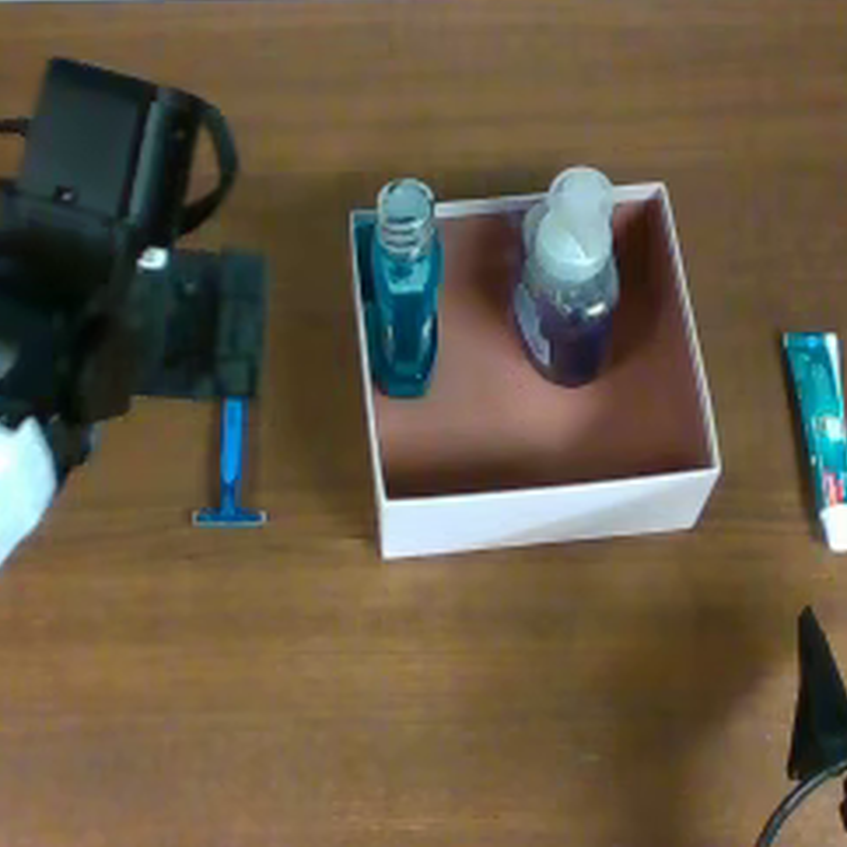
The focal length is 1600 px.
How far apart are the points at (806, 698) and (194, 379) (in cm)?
32.8
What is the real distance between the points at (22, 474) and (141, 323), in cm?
8.2
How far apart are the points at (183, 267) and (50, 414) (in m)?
0.190
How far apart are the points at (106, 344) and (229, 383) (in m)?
0.193
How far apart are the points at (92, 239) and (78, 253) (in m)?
0.007
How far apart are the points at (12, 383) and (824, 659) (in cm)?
41.9
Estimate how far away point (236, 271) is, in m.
0.715
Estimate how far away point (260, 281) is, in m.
0.716
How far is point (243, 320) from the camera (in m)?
0.712
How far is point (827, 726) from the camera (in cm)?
71.1
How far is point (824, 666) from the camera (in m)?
0.738
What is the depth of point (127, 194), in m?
0.571
